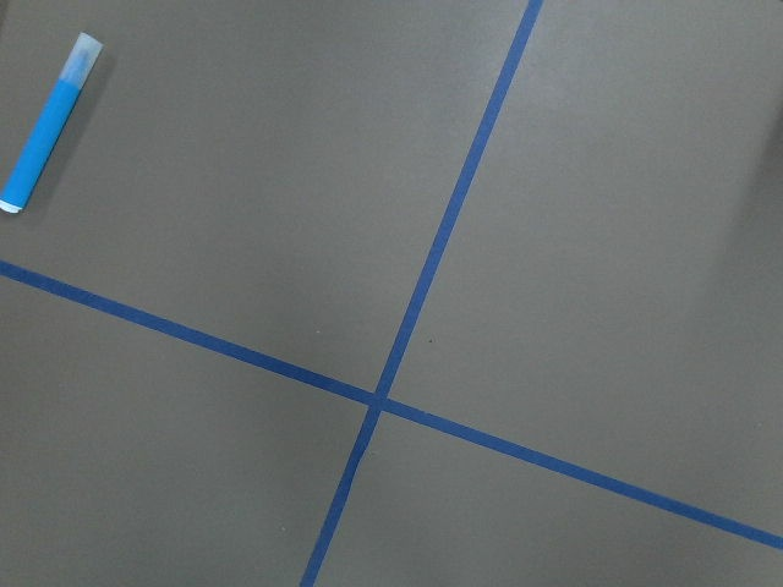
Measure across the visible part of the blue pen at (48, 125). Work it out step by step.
Physical size ≈ 13.3 cm
Edges: (7, 210), (92, 38)
Size in the image = √((92 - 7)² + (210 - 38)²) = 192 px
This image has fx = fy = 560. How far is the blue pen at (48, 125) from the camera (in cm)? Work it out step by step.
Depth = focal length × physical size / size in the image = 560 × 13.3 / 192 = 38.8 cm
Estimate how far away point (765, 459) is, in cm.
46.0
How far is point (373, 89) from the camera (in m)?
0.416
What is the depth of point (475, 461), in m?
0.437
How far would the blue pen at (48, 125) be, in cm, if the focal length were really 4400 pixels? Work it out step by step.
Depth = focal length × physical size / size in the image = 4400 × 13.3 / 192 = 304.8 cm
